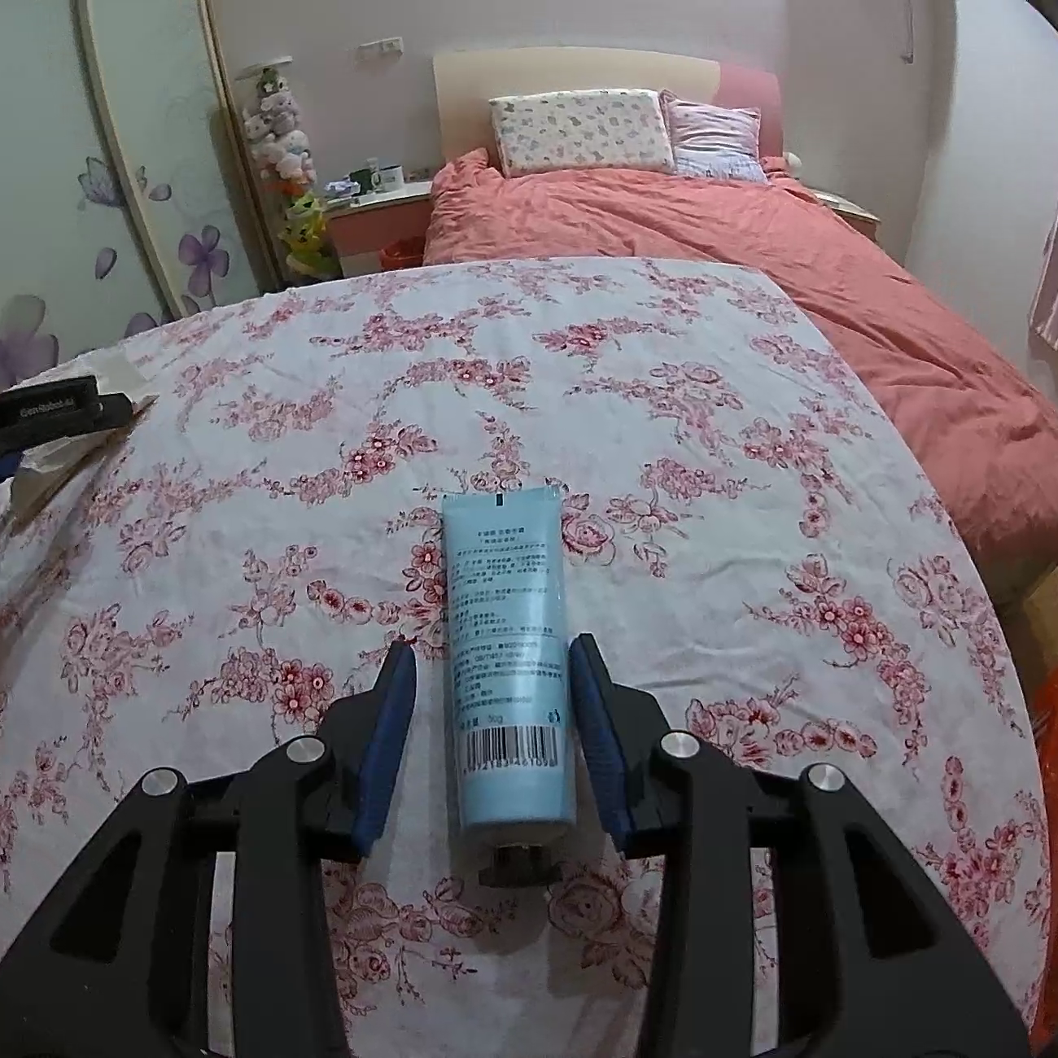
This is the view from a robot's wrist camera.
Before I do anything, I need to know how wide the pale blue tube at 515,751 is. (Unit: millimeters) 27mm
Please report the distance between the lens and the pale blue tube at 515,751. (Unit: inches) 3.9in
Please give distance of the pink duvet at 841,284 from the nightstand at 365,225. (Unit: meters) 1.617m
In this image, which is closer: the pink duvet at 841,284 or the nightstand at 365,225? the pink duvet
